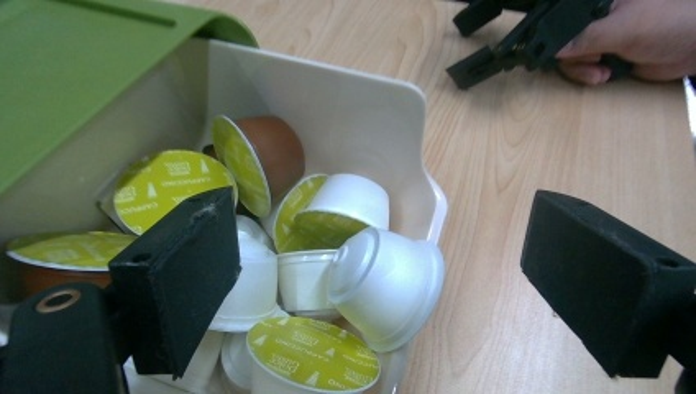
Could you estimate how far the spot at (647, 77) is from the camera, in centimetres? 30.4
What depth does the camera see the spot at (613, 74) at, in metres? 0.300
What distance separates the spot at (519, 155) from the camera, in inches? 10.6
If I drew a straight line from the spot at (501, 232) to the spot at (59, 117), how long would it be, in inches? 9.3
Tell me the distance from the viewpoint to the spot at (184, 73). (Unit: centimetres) 17.8
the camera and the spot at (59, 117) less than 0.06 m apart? no
